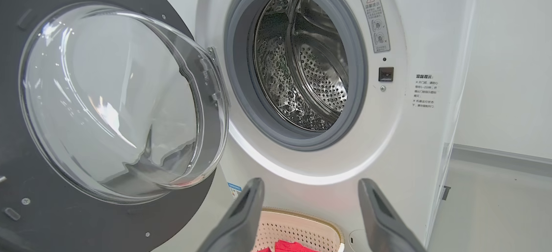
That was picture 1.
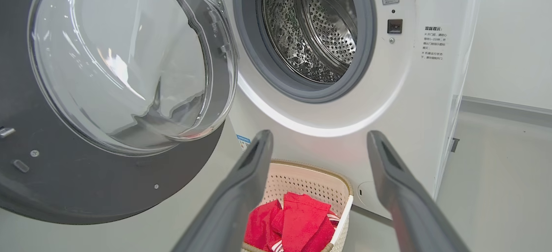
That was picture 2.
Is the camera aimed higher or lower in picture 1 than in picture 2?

higher

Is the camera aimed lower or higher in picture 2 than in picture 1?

lower

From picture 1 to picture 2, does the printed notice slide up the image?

yes

